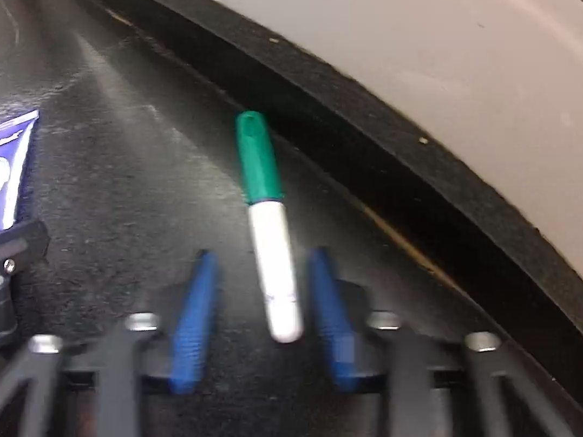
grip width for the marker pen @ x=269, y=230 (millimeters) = 14
